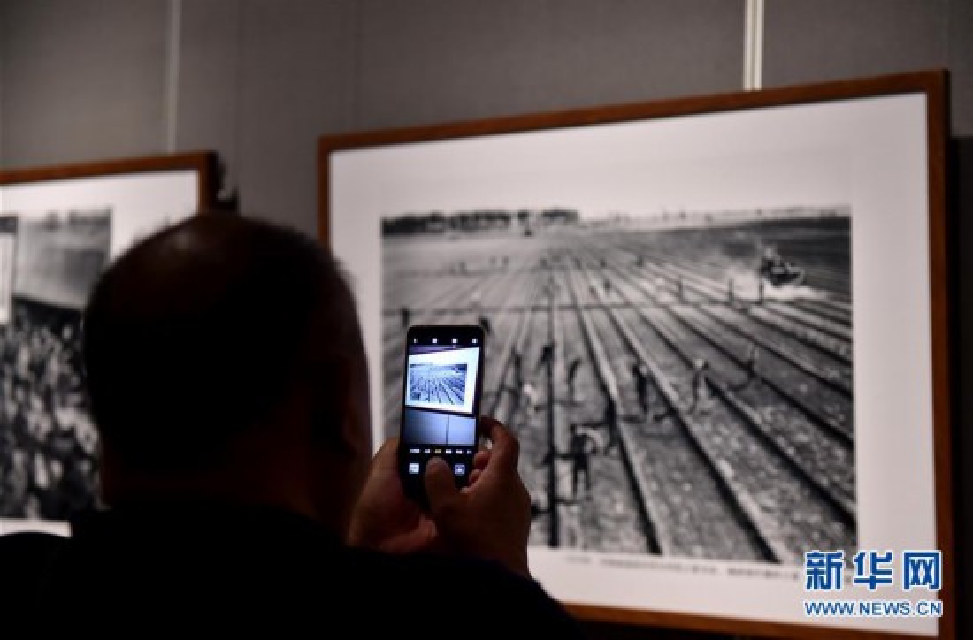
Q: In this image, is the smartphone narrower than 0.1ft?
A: no
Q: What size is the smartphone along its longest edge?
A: 0.5ft
